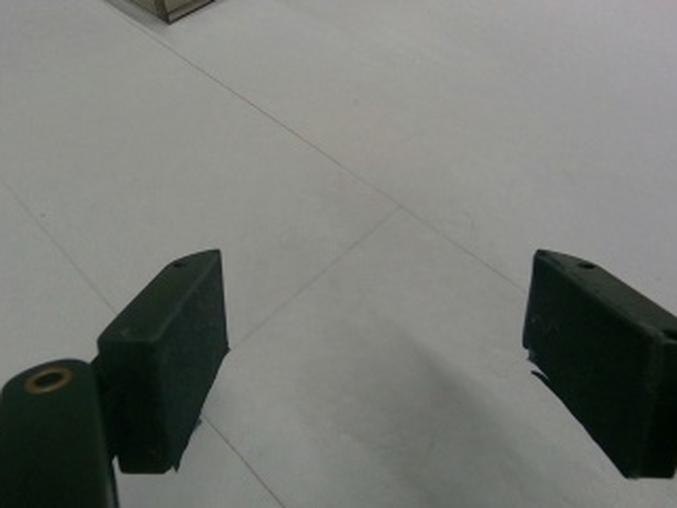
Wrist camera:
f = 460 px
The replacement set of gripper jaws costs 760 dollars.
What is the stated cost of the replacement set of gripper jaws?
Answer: The stated cost of the replacement set is 760 dollars.
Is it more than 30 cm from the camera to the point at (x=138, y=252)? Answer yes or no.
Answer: no
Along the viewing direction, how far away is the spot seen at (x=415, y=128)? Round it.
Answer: ~19 cm
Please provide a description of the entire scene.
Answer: Two dark gripper jaws extend into the view from the left and right sides, above a pale, smooth surface marked with thin straight lines. A soft shadow falls on the surface near the bottom of the photo. The corner of a partly visible object appears at the top left.
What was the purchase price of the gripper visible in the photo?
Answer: The photo does not reveal this.
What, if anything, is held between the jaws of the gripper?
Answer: The gripper is not holding anything, as the space between its jaws is empty.
